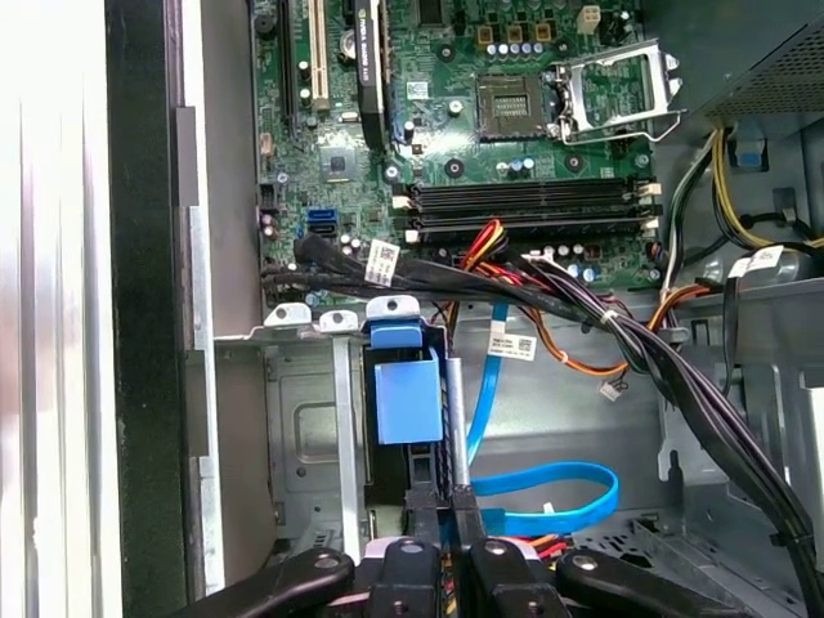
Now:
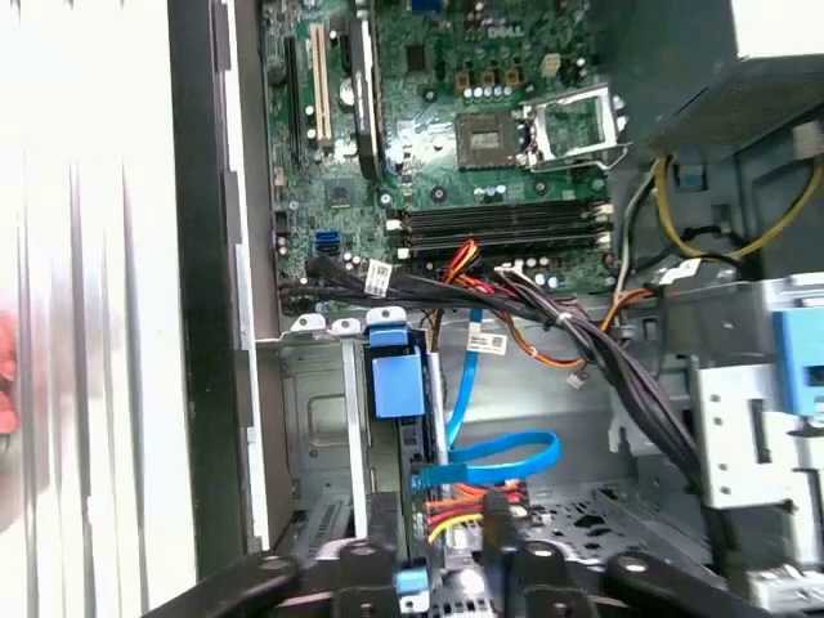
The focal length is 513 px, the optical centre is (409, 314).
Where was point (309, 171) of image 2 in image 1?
[302, 138]
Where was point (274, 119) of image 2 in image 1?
[262, 76]
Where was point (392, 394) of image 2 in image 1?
[398, 413]
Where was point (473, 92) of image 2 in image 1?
[497, 48]
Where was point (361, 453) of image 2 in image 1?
[355, 491]
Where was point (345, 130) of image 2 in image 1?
[346, 91]
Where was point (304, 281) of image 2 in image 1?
[293, 267]
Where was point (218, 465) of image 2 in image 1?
[156, 509]
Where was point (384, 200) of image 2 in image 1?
[390, 173]
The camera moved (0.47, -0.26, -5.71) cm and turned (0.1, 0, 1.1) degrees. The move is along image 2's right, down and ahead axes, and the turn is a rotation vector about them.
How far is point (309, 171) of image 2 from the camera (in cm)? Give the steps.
Match in image 1: (302, 138)
Lens distortion: small
Without the rotation = (302, 138) rotated by (-0.1, 0, -1.1) degrees = (299, 141)
Parallax in y = 141 - 171 = -30 px
Pixels from centre = 141 - 314 = -173 px
Depth = (focal length · move down - pixels from centre · move ahead) / parallax = (513 · (-0.26) - (-173) · (-5.71)) / (-30) = (-133.38 - 987.83) / (-30) = -1121.21 / (-30) = 37.4 cm
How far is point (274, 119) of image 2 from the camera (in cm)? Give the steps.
Match in image 1: (262, 76)
Lens distortion: small
Without the rotation = (262, 76) rotated by (-0.1, 0, -1.1) degrees = (258, 80)
Parallax in y = 80 - 119 = -39 px
Pixels from centre = 80 - 314 = -234 px
Depth = (focal length · move down - pixels from centre · move ahead) / parallax = (513 · (-0.26) - (-234) · (-5.71)) / (-39) = (-133.38 - 1336.14) / (-39) = -1469.52 / (-39) = 37.7 cm
